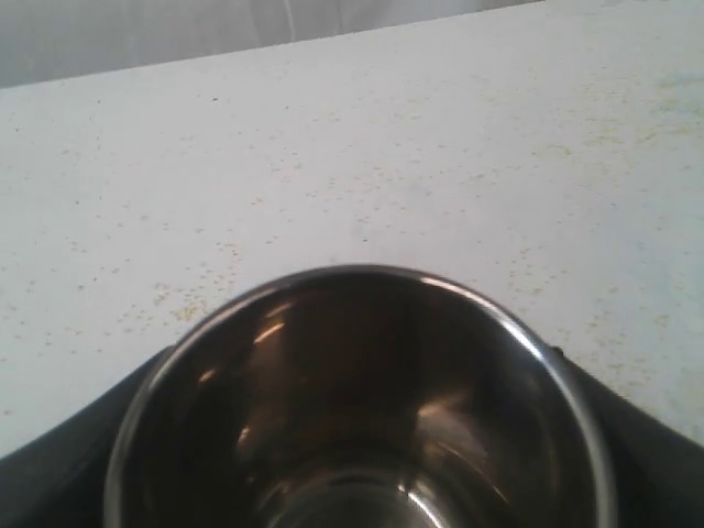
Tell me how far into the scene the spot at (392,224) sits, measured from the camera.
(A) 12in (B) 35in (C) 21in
(A) 12in
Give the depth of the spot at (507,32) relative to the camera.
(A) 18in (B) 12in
(A) 18in
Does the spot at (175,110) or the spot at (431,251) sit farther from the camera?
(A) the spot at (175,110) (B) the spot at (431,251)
(A) the spot at (175,110)
